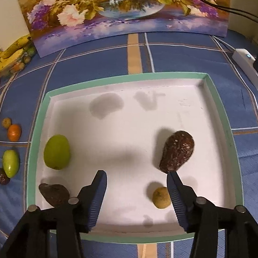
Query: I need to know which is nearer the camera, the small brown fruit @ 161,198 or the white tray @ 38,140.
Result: The small brown fruit.
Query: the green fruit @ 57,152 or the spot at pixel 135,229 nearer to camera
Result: The spot at pixel 135,229.
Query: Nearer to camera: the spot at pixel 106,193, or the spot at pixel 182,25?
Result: The spot at pixel 106,193.
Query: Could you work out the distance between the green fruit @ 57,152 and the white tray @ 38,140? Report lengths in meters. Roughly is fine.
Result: Around 0.07m.
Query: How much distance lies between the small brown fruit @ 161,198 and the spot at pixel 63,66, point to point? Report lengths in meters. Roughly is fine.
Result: Around 0.35m.
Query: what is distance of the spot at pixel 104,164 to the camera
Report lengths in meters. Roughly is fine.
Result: Around 0.19m.
